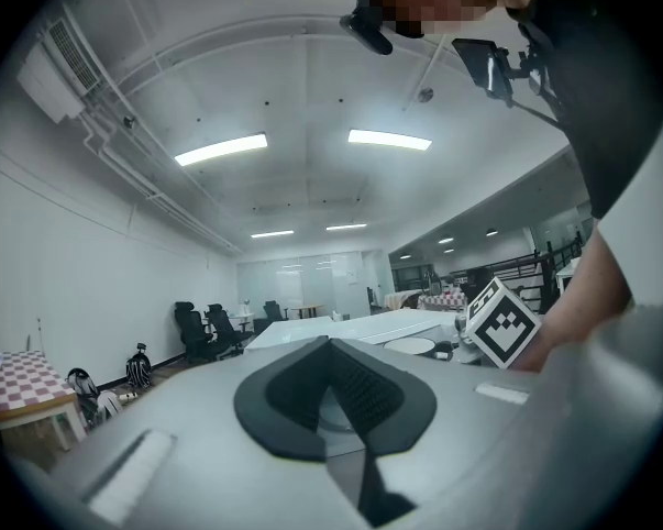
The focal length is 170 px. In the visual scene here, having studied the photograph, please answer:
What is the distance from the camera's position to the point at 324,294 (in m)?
5.590

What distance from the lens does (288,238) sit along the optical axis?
229.47 inches

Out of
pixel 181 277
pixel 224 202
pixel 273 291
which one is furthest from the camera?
pixel 273 291

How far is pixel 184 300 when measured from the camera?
2.804m

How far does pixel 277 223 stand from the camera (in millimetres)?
5467

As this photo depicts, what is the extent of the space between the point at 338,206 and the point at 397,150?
8.624ft

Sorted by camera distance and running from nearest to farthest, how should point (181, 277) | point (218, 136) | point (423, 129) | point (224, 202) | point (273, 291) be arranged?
point (218, 136)
point (423, 129)
point (181, 277)
point (224, 202)
point (273, 291)

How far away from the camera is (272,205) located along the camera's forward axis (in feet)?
14.896

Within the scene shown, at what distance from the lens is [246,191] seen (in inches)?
146.14

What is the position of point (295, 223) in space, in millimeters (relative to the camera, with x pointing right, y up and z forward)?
(-1292, 1471, 5713)

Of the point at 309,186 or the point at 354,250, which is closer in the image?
the point at 309,186

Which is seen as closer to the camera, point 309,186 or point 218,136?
point 218,136

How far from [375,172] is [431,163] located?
1.373 meters

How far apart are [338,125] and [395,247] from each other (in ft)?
14.539

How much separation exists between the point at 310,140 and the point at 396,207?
12.319 ft

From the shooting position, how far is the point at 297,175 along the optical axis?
11.474 ft

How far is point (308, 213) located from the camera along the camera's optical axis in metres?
5.377

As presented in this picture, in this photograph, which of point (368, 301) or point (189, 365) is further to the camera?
point (368, 301)

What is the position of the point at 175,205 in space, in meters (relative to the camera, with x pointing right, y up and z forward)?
(-2.738, 1.030, 2.140)

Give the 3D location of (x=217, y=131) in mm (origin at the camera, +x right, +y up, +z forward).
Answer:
(-1855, 2165, 1891)

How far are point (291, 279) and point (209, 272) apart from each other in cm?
258.8

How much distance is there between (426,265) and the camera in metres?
6.363

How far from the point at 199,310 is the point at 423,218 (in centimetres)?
612.3
